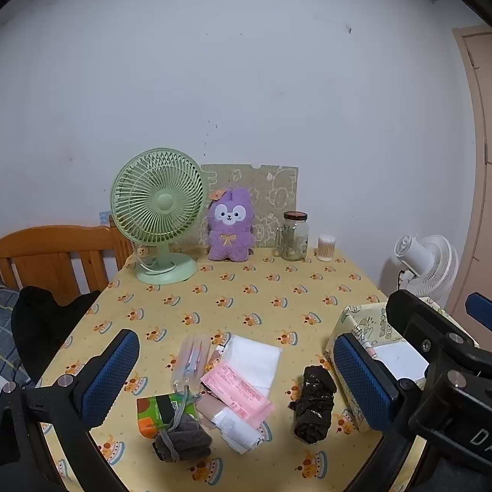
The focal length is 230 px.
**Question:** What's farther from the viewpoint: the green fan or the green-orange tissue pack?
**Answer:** The green fan.

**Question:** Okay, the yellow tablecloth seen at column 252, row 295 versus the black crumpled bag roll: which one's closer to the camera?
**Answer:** The black crumpled bag roll.

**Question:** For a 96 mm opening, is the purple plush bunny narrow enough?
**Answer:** Nope.

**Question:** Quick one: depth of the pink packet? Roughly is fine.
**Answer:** 250 mm.

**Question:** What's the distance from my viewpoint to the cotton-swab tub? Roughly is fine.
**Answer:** 683 mm.

